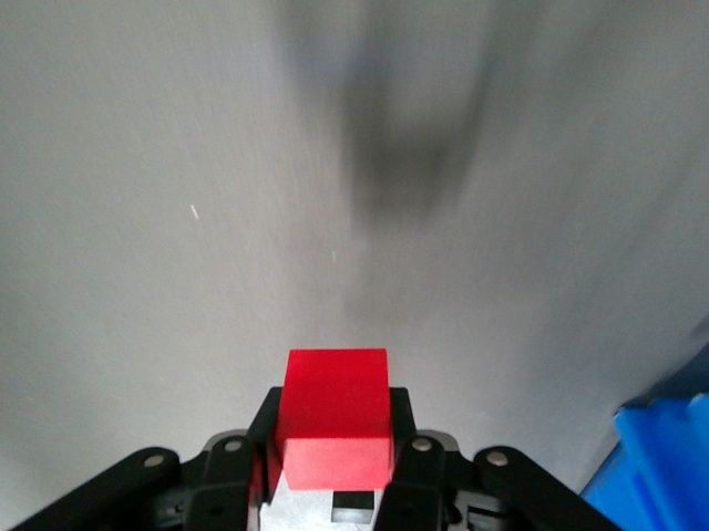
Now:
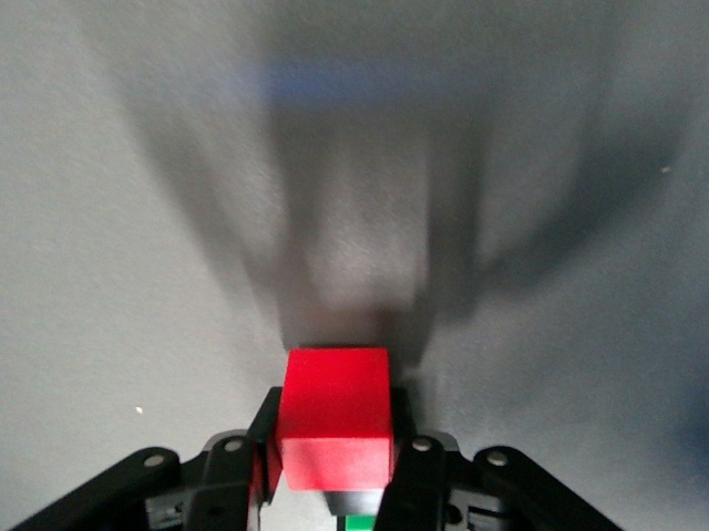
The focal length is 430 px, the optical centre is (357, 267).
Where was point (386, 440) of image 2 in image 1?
moved
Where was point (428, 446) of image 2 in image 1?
on the gripper
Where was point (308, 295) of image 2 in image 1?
hidden
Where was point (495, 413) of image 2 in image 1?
hidden
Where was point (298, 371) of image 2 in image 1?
moved
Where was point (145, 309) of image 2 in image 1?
hidden
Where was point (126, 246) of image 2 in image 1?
hidden
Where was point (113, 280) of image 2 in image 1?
hidden
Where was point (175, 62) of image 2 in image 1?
hidden
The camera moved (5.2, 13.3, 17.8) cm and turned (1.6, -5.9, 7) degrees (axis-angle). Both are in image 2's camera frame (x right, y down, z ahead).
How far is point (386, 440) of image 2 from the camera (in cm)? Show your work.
In image 1: it moved, so can't triangulate
Estimated depth ≈ 12.2 cm
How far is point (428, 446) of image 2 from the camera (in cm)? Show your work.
In image 1: it moves with the camera, so can't triangulate
Estimated depth ≈ 11.5 cm
